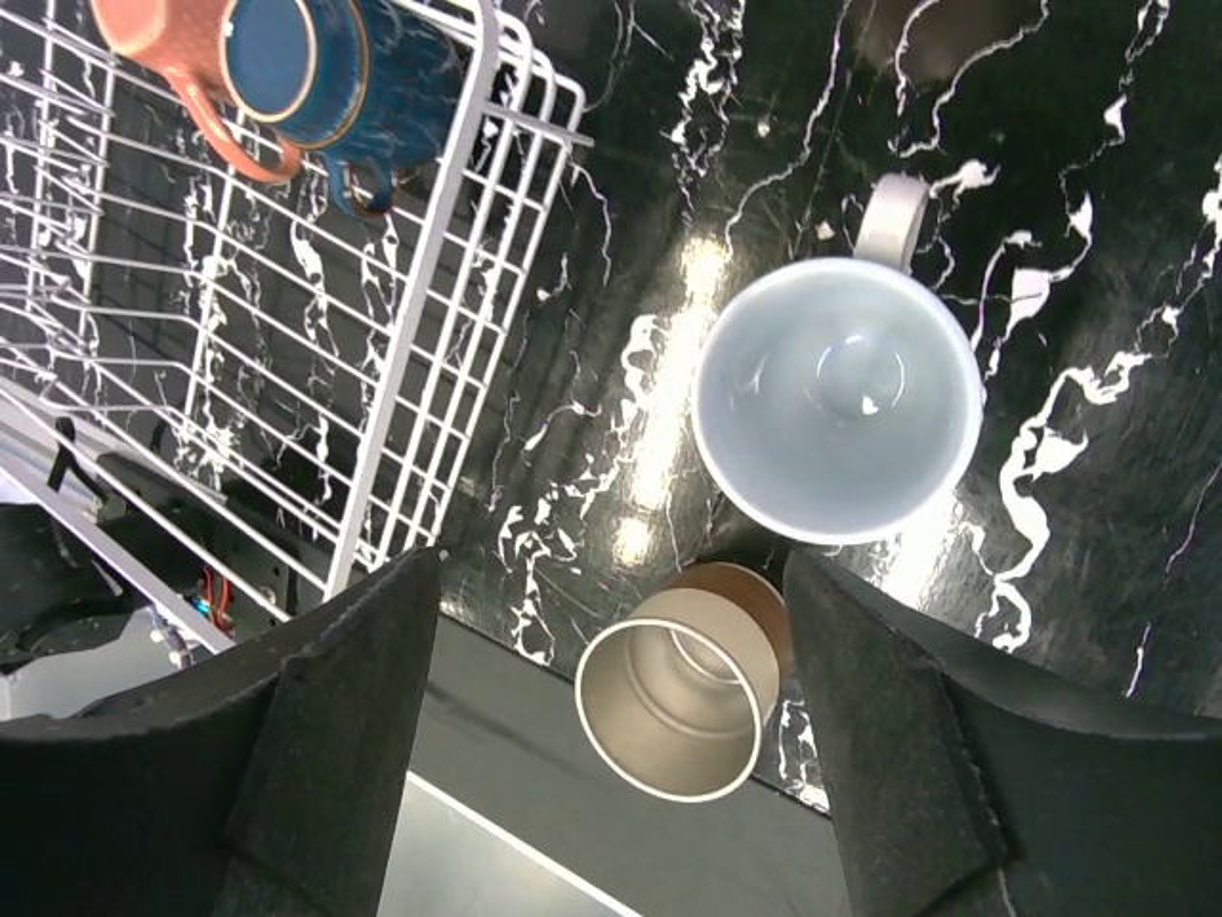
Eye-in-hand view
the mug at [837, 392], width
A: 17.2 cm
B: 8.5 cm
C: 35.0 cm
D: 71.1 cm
B
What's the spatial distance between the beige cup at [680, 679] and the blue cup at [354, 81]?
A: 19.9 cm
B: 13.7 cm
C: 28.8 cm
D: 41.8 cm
C
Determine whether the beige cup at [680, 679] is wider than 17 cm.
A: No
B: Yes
A
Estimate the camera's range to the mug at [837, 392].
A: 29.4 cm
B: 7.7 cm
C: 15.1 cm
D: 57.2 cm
A
